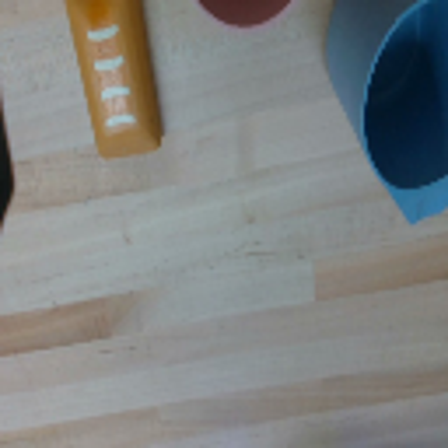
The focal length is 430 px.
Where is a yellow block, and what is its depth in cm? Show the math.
Position in the image: (113, 78)
Edge pixels: (84, 81), (153, 67)
Span in pixels = √((153 - 84)² + (81 - 67)²) = 70 px
Real span ≈ 4.7 cm
Depth = focal length × real span / span in pixels = 430 × 4.7 / 70 = 28.9 cm
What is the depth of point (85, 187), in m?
0.348
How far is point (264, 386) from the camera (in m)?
0.425
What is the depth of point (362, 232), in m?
0.372
